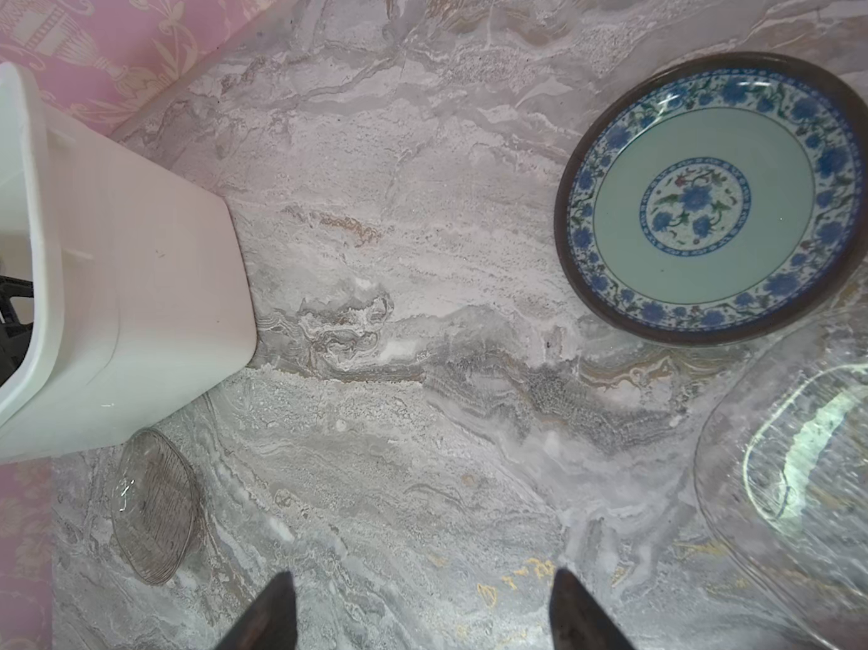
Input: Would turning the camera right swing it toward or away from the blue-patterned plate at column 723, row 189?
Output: toward
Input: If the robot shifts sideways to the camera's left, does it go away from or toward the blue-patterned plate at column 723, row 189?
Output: away from
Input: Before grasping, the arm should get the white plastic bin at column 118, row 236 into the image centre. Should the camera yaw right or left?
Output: left
